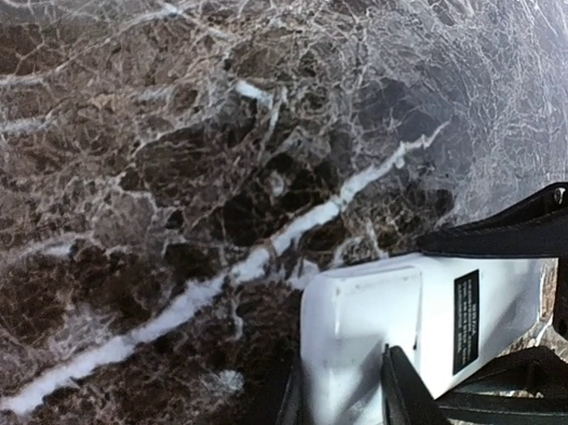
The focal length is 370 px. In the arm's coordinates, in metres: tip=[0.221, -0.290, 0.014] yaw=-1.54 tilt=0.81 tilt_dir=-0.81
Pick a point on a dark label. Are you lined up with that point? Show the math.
Dark label: pixel (467, 287)
Going straight down, the gripper lands at: (343, 363)
Gap right in the image: about 0.050 m
Gap up in the image: about 0.014 m
Image right, in the arm's axes = (cos(yaw), sin(yaw)) = (cos(-1.54), sin(-1.54)) = (0.031, -1.000)
Image up, in the arm's axes = (-sin(yaw), cos(yaw)) = (1.000, 0.031)
Move = gap right * image right + gap up * image up = 0.050 * (0.031, -1.000) + 0.014 * (1.000, 0.031) = (0.016, -0.050) m
Target = tip + move = (0.221, -0.290) + (0.016, -0.050) = (0.237, -0.340) m
Length of the move = sqrt(0.016^2 + (-0.050)^2) = 0.052 m
Lined up (within 0.02 m)? 0.052 >= 0.02, so no
